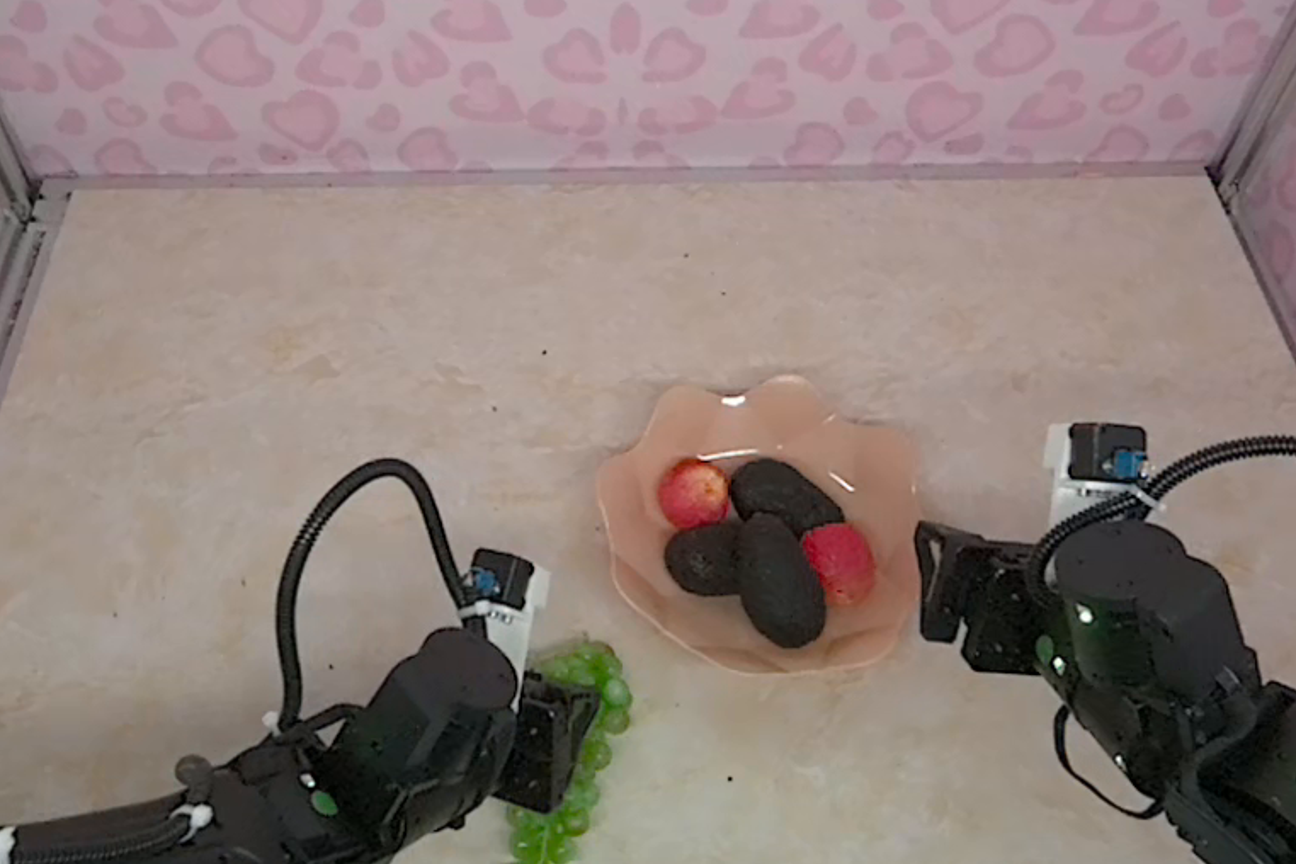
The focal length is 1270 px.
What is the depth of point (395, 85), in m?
1.19
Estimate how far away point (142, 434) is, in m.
1.05
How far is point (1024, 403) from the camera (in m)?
1.07
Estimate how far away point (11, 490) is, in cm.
102.8
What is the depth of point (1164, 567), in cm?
56.8
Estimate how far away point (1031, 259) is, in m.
1.18
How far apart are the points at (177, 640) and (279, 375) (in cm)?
24.4
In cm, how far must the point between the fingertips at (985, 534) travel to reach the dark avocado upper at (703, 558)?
21.1
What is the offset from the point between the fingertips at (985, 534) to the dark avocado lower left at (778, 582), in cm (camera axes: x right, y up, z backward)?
-11.2, -5.1, -9.4
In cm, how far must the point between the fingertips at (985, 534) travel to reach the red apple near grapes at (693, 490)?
23.0
